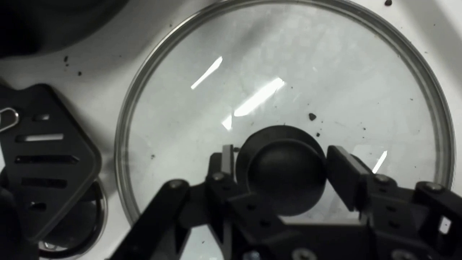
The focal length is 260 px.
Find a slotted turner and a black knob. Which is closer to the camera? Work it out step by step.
Slotted turner: pixel (46, 171), depth ≈ 19.2 cm
Black knob: pixel (287, 177), depth ≈ 15.2 cm
Depths: 15.2 < 19.2
Closer: black knob
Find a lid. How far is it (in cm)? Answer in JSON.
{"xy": [288, 108], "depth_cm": 21.3}
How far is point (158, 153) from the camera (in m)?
0.222
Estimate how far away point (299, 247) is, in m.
0.076
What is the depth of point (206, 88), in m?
0.213
